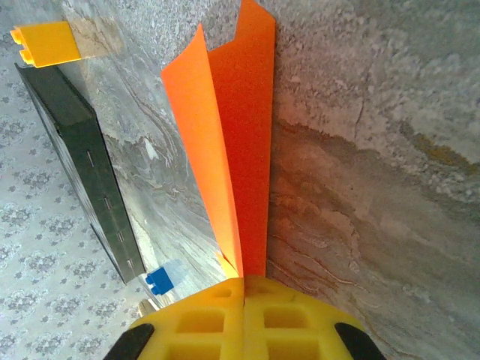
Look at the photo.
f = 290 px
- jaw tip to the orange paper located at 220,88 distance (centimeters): 6.6
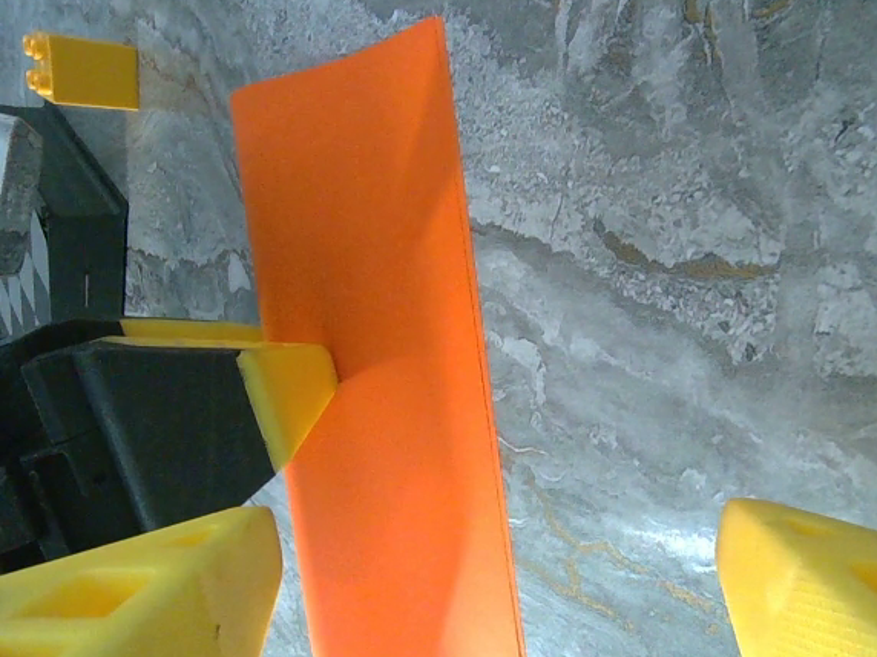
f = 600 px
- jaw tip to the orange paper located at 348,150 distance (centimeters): 13.7
